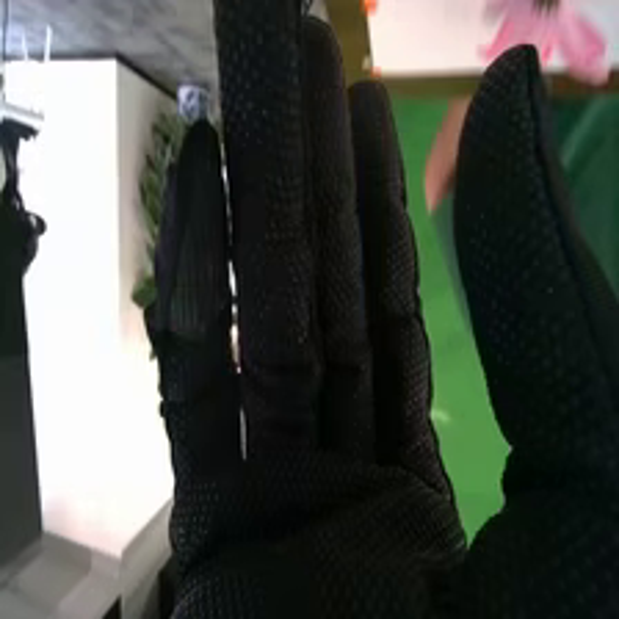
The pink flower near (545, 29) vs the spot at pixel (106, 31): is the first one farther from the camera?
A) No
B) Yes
A

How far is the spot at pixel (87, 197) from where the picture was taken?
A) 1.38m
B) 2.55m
B

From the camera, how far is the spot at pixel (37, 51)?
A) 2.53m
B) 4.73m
A

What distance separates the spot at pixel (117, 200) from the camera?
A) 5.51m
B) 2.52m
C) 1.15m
B

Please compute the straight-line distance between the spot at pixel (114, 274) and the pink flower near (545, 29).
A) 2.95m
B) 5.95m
A

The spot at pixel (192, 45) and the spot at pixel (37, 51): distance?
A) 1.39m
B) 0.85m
A

